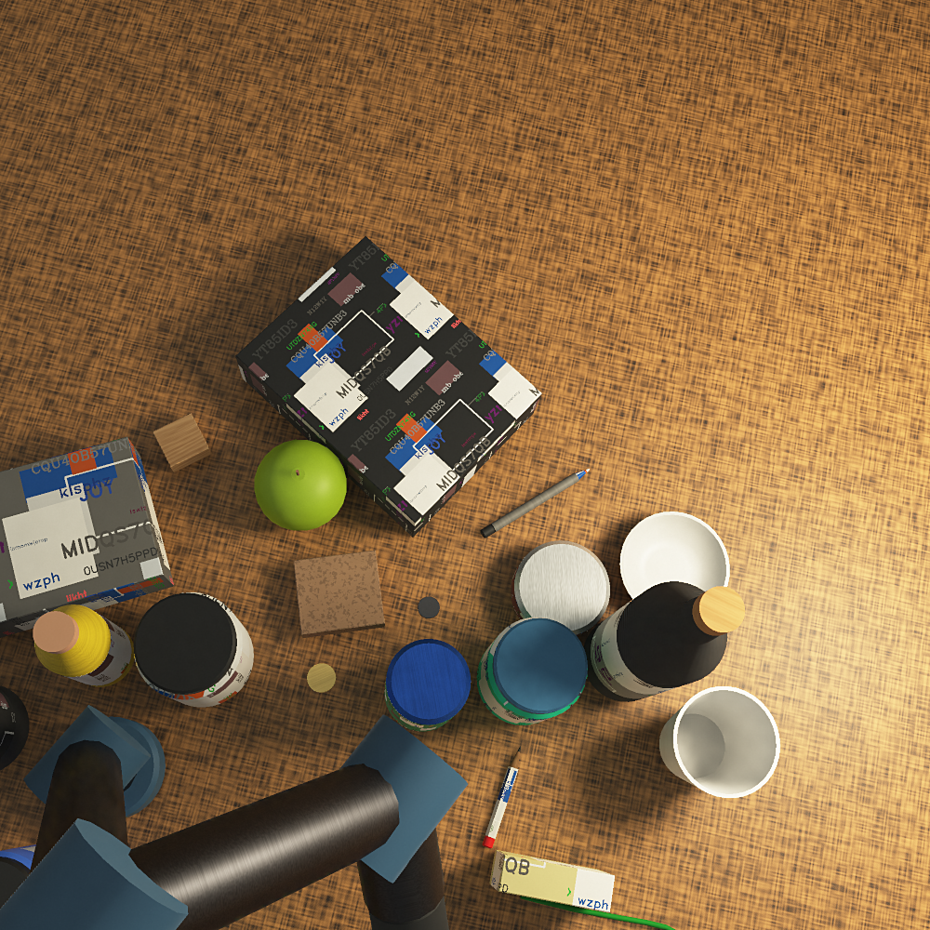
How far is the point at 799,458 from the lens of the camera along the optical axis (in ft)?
3.587

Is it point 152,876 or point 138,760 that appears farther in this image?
point 138,760

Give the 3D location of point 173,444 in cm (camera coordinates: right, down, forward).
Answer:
(-26.1, -1.9, 103.1)

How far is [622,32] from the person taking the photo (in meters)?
1.206

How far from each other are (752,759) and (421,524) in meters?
0.344

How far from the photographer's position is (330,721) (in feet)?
3.266

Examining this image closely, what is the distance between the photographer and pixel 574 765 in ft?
3.285

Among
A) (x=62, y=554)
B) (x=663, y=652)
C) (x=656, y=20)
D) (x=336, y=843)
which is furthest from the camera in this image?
(x=656, y=20)

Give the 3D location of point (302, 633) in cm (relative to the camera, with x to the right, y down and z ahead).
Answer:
(-13.9, 14.5, 98.9)

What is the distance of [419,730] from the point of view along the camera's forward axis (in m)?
0.979

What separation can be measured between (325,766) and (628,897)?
0.280 meters

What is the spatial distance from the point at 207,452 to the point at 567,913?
0.508 m

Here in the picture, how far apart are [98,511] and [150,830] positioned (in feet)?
0.886

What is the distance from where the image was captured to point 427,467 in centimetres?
100.0

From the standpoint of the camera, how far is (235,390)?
3.507ft

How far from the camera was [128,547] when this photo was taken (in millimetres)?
965

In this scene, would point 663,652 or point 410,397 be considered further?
point 410,397
